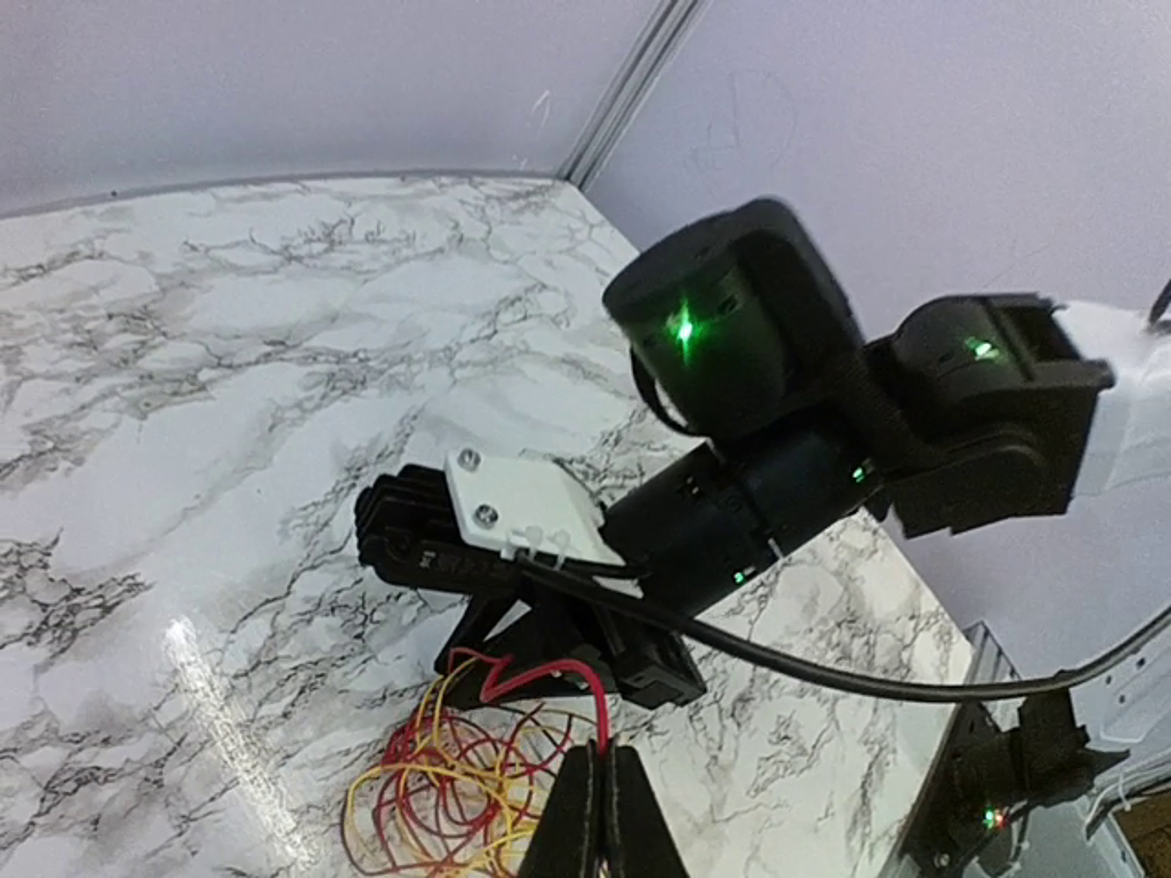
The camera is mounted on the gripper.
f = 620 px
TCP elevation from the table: 19.6 cm
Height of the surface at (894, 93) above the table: 30.6 cm
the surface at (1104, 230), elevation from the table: 35.0 cm
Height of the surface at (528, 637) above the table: 8.0 cm
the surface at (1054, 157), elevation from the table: 36.5 cm
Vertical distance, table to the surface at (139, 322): 0.0 cm
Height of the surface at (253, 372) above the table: 0.0 cm
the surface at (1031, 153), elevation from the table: 35.2 cm
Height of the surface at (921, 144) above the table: 28.4 cm
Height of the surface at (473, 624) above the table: 5.4 cm
